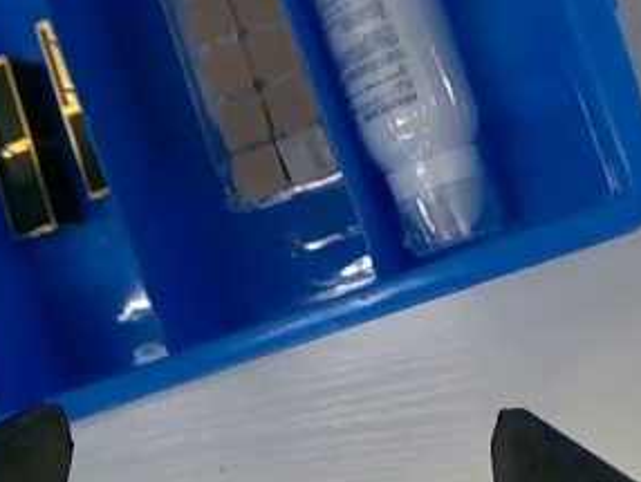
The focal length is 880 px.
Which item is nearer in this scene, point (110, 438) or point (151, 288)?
point (151, 288)

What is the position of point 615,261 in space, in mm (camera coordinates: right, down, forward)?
(110, 8, 328)

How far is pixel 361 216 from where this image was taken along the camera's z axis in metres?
0.296

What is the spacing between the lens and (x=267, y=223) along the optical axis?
1.185 feet

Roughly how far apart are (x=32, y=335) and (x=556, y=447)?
30.2 cm

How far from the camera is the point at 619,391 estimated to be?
0.330m

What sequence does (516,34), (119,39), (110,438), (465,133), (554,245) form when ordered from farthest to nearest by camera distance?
(110,438)
(119,39)
(516,34)
(465,133)
(554,245)

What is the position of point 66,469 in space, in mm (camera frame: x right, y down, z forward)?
(-44, 40, 149)

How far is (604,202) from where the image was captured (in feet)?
0.836

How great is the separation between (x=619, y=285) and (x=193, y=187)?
173mm

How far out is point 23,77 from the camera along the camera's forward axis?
1.224 feet

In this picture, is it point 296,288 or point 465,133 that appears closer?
point 465,133

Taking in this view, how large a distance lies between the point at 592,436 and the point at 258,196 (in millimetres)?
159

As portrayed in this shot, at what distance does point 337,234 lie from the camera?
1.161 feet

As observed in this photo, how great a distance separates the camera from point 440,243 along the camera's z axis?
0.306 meters

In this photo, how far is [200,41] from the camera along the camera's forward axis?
0.351 m

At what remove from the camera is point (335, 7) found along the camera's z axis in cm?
30.7

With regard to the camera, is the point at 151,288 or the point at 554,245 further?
the point at 151,288

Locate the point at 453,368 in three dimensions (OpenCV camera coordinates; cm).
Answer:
(5.3, 5.1, 34.7)

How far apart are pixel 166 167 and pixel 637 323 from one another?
0.193 metres

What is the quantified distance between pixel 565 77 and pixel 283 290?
13.6 centimetres

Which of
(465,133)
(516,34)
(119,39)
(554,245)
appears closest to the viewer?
(554,245)

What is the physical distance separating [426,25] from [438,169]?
0.158 feet
